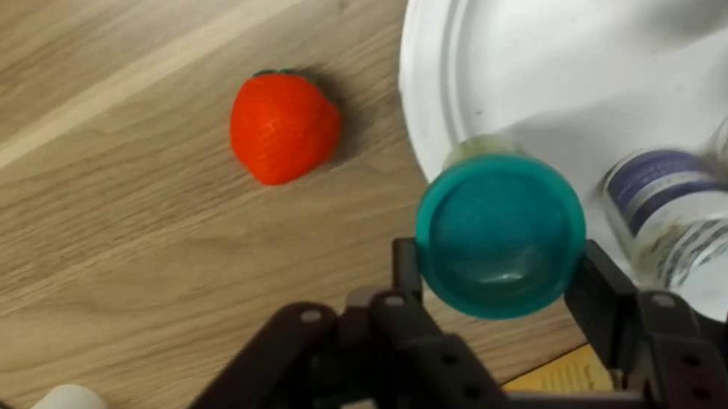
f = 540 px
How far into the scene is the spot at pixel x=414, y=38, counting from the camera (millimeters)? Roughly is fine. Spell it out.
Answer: two hundred twelve millimetres
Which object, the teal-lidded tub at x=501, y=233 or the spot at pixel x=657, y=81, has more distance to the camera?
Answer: the spot at pixel x=657, y=81
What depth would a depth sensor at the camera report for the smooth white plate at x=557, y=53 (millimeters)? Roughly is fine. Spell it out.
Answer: two hundred twenty-one millimetres
